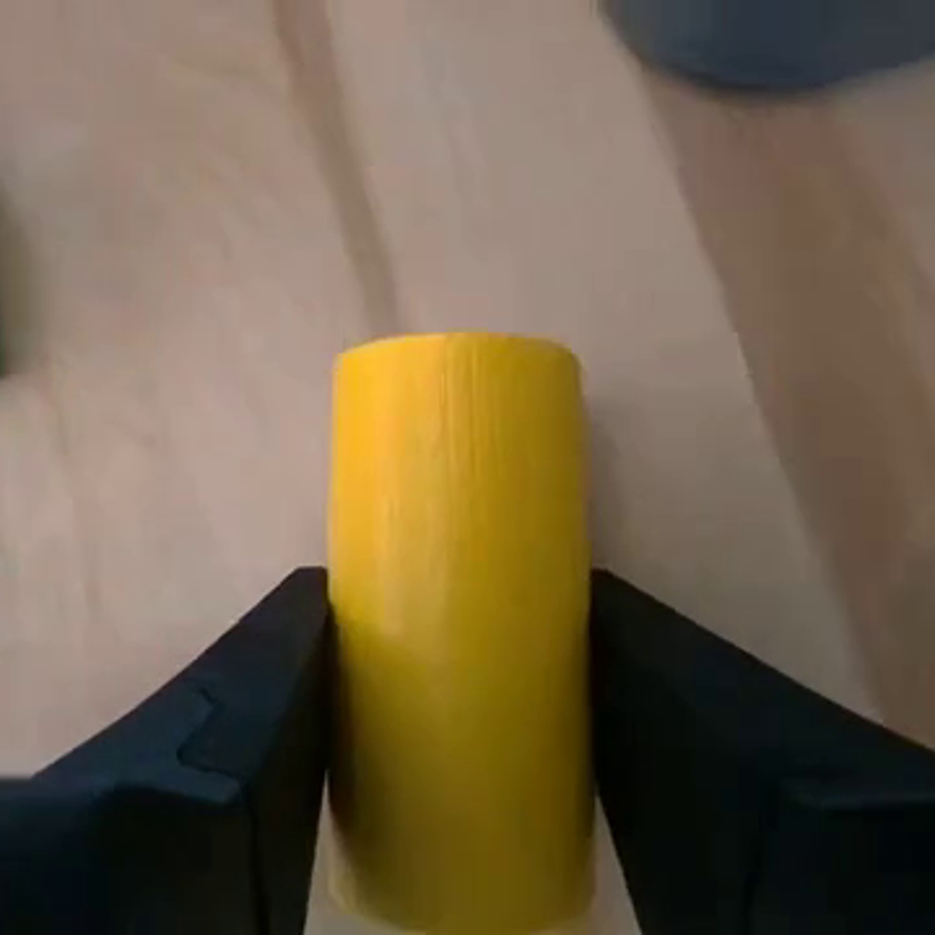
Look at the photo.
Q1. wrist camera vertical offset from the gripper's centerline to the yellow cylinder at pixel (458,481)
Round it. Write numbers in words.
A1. one inch up

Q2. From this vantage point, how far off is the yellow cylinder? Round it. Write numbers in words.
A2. three inches

